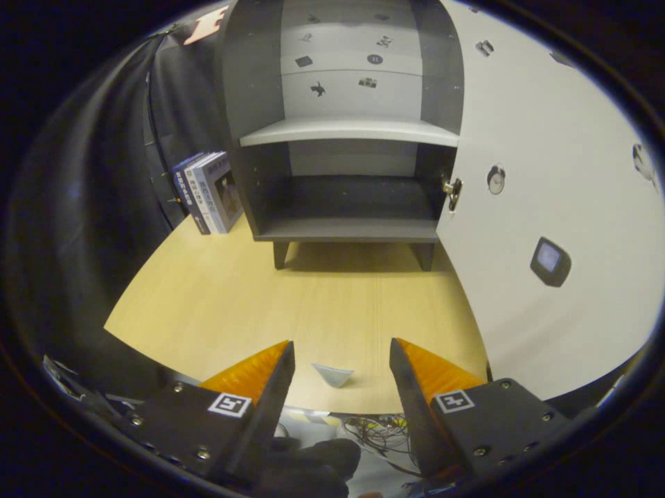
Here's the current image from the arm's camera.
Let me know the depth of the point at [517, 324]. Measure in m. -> 0.158 meters, roughly.
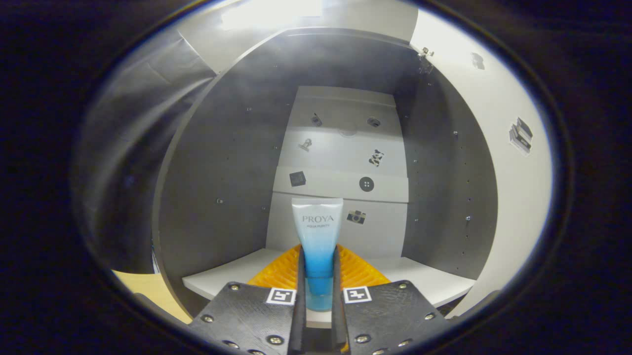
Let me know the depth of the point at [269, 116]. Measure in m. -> 0.327 meters, roughly.
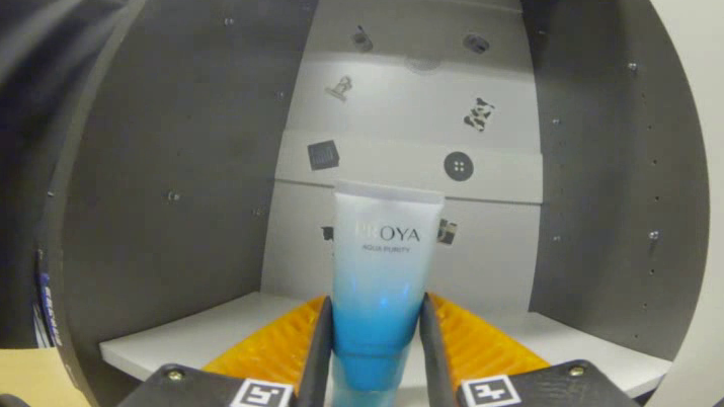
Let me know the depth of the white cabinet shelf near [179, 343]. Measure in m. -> 0.191 meters, roughly.
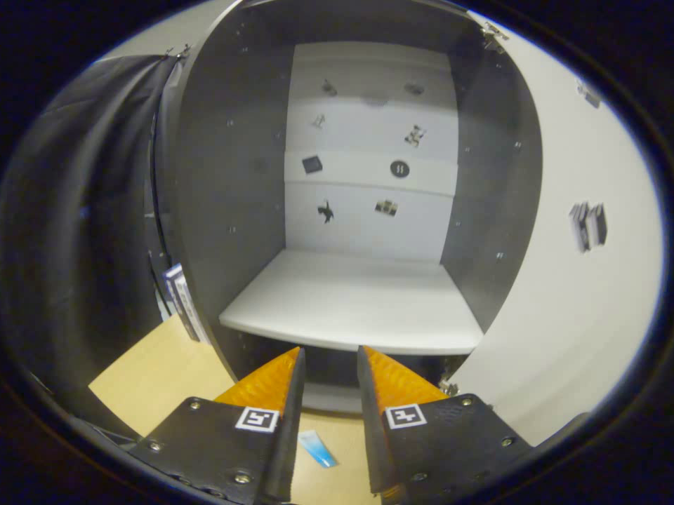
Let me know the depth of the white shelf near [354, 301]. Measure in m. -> 0.317 meters, roughly.
